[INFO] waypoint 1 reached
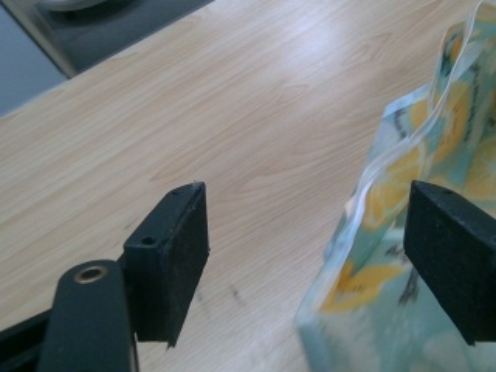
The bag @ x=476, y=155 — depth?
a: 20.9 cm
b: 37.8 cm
a
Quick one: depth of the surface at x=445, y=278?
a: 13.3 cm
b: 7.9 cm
b
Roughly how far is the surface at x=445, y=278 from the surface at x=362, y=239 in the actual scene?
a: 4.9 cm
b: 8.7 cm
a
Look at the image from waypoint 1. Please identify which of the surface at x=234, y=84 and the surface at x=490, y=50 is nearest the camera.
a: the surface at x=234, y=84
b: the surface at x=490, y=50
b
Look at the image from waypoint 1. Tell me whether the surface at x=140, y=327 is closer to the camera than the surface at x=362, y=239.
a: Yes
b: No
a
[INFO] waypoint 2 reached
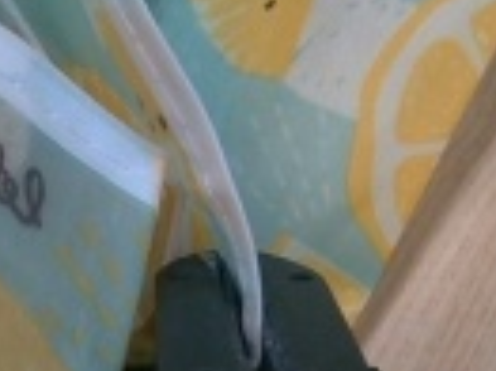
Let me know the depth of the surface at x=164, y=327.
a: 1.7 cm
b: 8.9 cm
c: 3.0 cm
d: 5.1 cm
b
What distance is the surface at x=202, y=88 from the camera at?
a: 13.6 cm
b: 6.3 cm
a
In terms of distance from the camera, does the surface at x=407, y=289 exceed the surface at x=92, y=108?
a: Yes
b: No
a
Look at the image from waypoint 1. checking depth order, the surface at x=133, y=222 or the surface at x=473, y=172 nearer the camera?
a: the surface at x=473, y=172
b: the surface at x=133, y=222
a
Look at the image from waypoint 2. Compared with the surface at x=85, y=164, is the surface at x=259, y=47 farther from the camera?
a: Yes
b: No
a
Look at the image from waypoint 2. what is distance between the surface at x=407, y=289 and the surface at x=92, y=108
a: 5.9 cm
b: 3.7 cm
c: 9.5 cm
a
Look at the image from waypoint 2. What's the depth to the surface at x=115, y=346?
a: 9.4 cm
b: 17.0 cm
a
